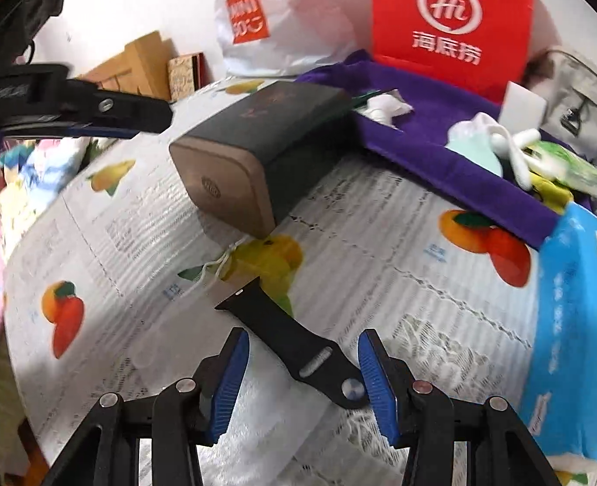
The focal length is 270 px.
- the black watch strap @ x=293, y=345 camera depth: 130 millimetres
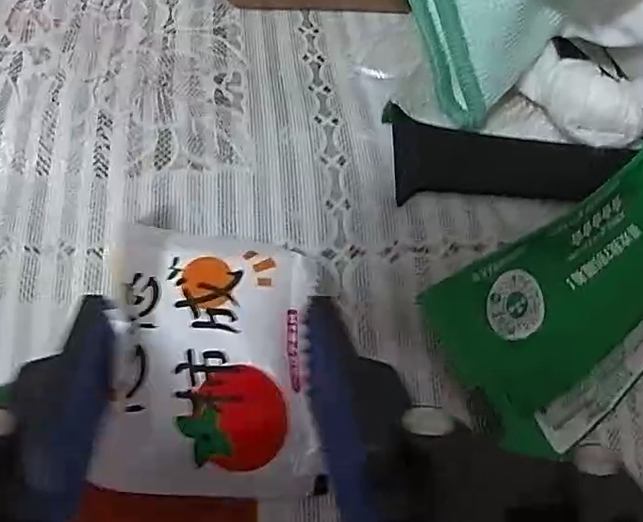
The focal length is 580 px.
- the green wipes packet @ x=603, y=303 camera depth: 137 millimetres
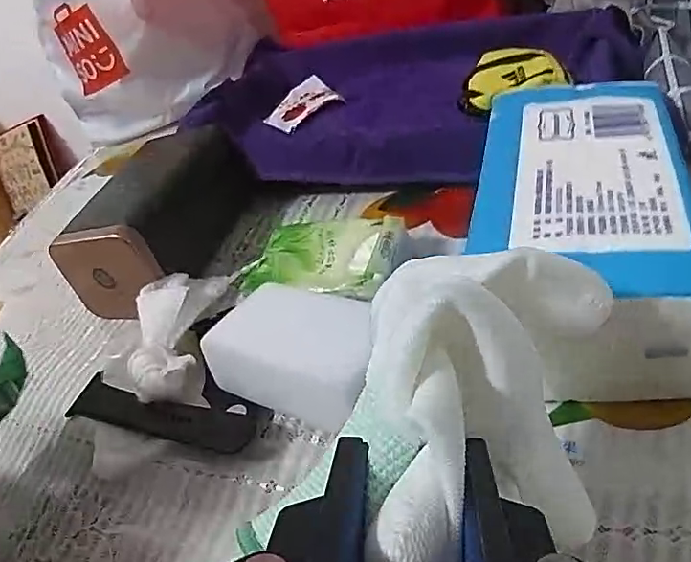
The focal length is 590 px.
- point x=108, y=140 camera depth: 651 millimetres
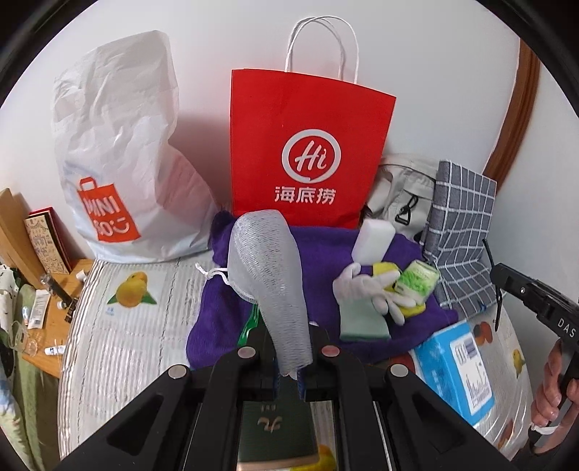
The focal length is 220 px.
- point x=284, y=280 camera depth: 83 millimetres
